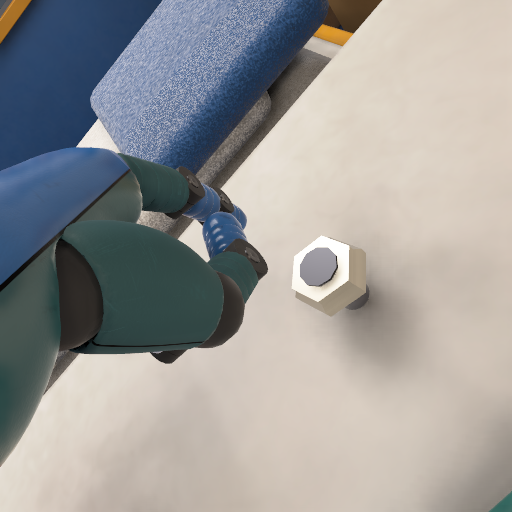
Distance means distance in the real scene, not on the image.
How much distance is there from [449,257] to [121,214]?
24.1 cm

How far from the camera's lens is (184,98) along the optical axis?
0.865 m

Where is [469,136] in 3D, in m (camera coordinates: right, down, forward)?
(0.157, -0.088, 0.313)

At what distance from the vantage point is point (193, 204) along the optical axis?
176 mm

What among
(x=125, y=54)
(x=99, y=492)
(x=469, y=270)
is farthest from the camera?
(x=125, y=54)

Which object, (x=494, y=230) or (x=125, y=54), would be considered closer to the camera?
(x=494, y=230)

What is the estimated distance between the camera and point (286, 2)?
783 mm

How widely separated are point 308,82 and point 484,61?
0.592 meters

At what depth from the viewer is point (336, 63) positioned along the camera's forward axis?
436mm

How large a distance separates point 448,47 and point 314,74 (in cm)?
56.3

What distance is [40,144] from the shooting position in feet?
7.330

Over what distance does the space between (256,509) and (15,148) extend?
2.373 meters

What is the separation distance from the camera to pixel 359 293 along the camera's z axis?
0.891ft

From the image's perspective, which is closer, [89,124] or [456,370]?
[456,370]

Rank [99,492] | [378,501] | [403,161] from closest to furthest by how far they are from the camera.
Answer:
[378,501] < [403,161] < [99,492]

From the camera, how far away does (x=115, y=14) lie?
81.44 inches

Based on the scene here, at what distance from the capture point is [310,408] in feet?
0.991

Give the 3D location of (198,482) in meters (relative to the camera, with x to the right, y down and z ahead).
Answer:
(-0.045, 0.177, 0.333)

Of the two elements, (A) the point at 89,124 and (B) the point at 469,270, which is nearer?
(B) the point at 469,270

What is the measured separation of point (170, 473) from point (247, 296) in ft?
0.935

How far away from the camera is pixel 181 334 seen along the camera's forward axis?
0.102 meters

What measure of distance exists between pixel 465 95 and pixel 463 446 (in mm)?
252

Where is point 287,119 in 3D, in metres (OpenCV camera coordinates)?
(0.033, -0.143, 0.447)
